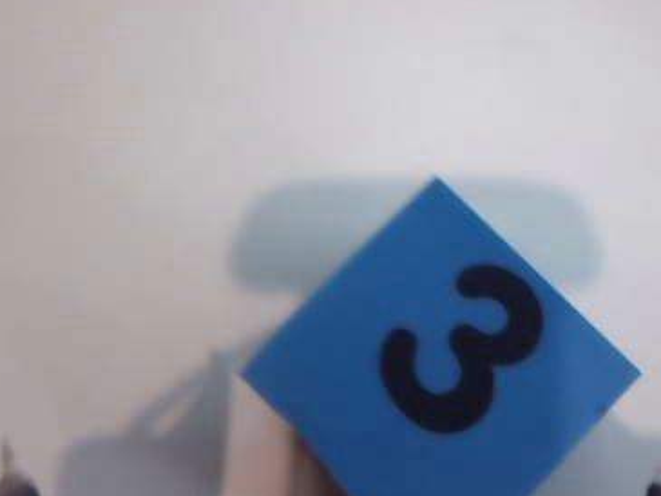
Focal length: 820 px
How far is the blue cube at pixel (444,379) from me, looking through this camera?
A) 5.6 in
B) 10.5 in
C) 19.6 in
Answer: A) 5.6 in
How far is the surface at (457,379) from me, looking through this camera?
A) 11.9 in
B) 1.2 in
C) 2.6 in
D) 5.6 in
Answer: D) 5.6 in
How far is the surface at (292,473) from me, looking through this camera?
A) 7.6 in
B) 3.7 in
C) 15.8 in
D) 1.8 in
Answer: A) 7.6 in
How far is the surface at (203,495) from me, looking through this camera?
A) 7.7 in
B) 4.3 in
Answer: A) 7.7 in
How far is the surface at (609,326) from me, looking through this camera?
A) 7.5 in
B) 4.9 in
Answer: A) 7.5 in
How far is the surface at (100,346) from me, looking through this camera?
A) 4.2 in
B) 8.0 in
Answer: B) 8.0 in
